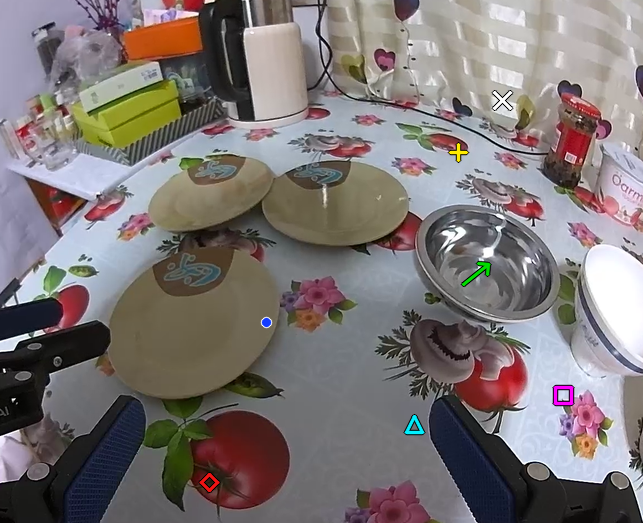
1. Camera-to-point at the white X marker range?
508 mm.
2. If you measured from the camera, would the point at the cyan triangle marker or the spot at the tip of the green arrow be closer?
The point at the cyan triangle marker.
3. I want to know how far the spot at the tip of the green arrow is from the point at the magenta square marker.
135 mm.
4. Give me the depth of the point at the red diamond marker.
171 mm.
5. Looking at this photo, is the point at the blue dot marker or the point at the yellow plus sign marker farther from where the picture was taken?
The point at the yellow plus sign marker.
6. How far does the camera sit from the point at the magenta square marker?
200 mm.
